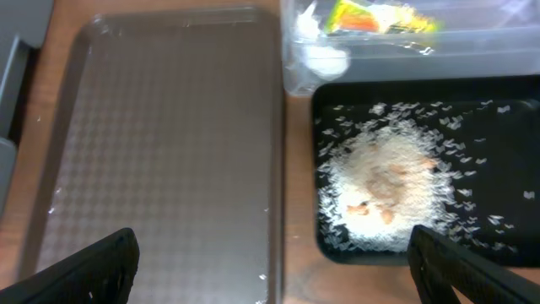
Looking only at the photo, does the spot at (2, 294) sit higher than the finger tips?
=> no
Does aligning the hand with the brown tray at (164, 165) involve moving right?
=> no
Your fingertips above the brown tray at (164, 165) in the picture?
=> no
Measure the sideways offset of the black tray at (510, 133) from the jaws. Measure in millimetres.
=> right: 270 millimetres
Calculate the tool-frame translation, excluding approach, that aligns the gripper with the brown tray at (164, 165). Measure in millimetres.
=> left: 128 millimetres and down: 85 millimetres
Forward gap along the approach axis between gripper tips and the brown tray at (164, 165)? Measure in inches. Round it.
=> 9 inches
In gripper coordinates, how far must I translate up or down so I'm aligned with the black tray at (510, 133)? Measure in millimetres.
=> down: 37 millimetres
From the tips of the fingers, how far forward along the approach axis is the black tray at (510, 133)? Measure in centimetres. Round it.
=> 21 centimetres
